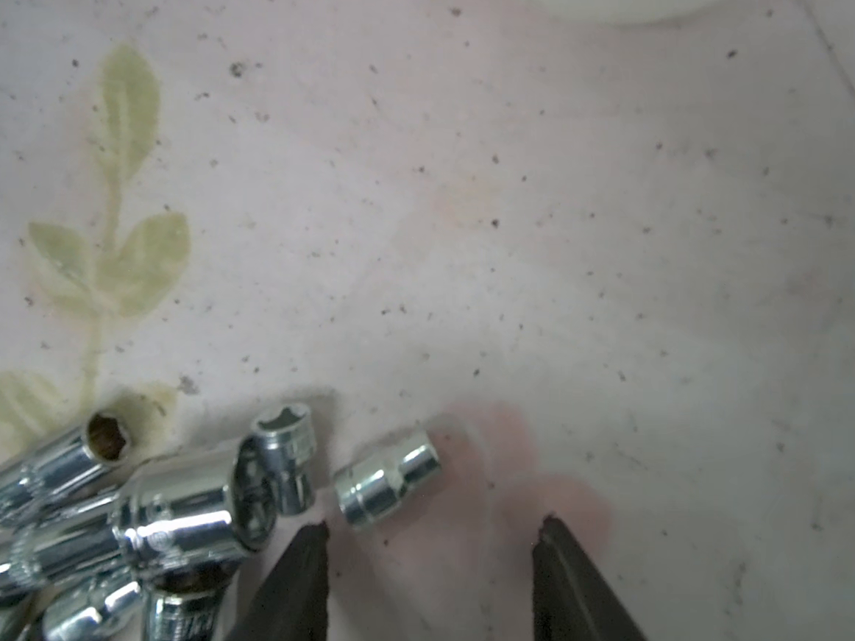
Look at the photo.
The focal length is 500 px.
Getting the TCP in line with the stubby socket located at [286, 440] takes 27 mm left and 17 mm up.
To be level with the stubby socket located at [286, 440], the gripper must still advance 9 mm.
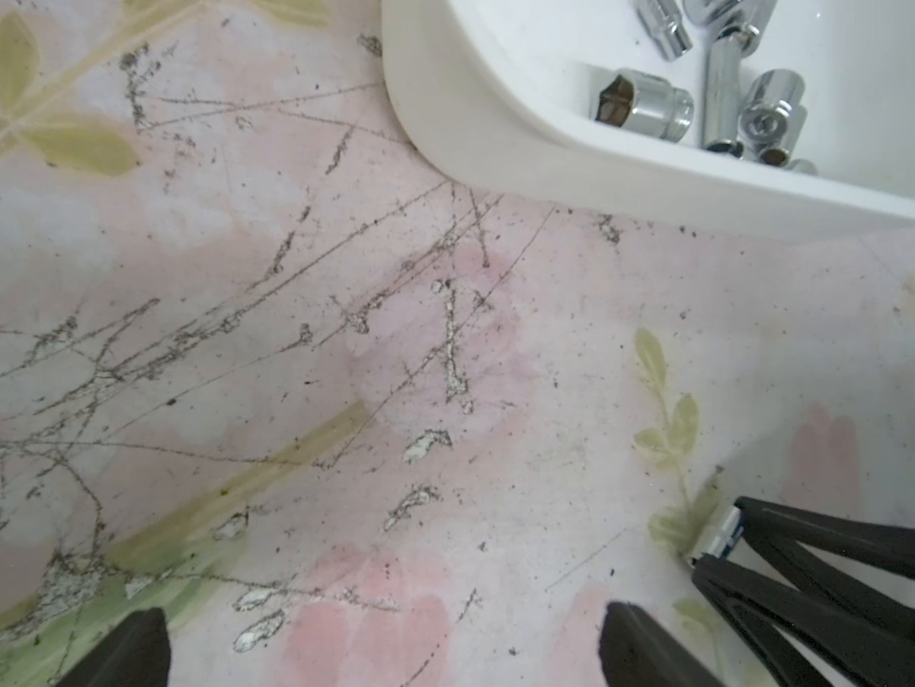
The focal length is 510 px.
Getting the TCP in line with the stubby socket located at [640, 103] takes 92 mm right and 78 mm up.
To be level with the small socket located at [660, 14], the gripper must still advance 192 mm.
